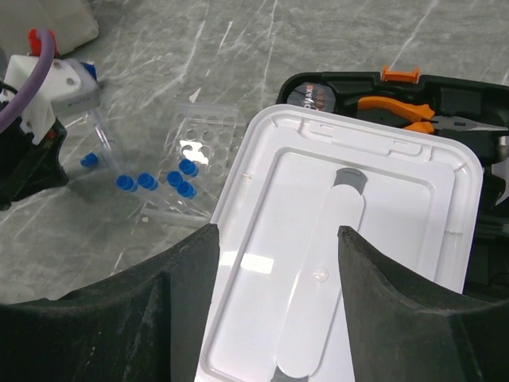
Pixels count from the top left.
Prompt: To increase the gap between the blue-capped test tube at [188, 167] and the white lid at [275, 324] by moving only the blue-capped test tube at [188, 167], do I sweep it right or left in the image?
Response: left

Prompt: Going straight to the blue-capped test tube at [188, 167] from the white lid at [275, 324], does the wrist move toward the image's left or right side?
Response: left

Prompt: After mirroring the image top-to-bottom, which would appear higher, the white lid at [275, 324] or the blue-capped test tube at [188, 167]?
Response: the white lid

